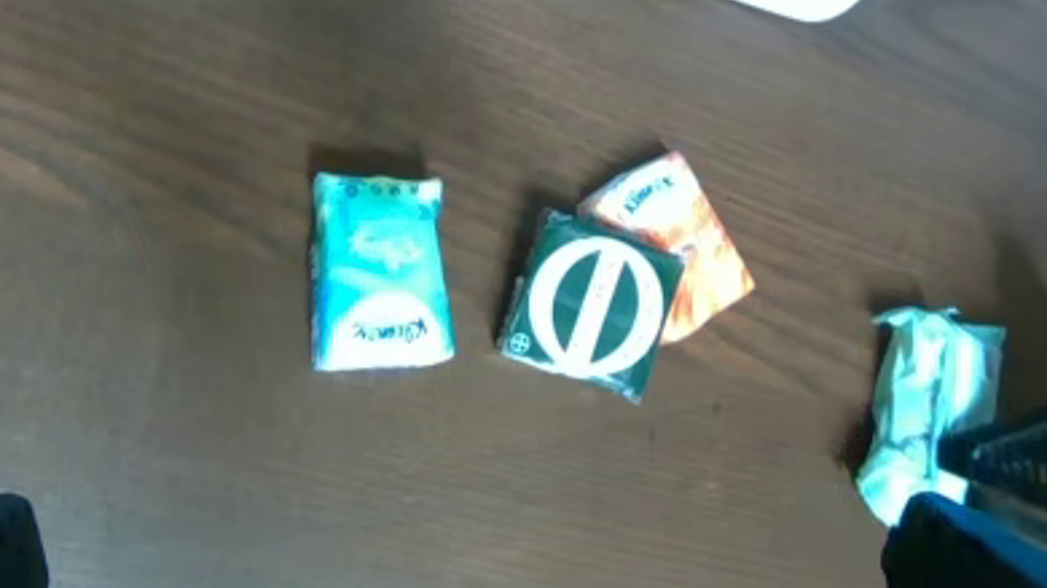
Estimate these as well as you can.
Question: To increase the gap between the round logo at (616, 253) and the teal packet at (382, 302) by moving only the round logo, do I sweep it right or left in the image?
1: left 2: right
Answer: 2: right

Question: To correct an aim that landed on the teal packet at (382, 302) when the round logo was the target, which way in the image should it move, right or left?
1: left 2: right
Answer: 2: right

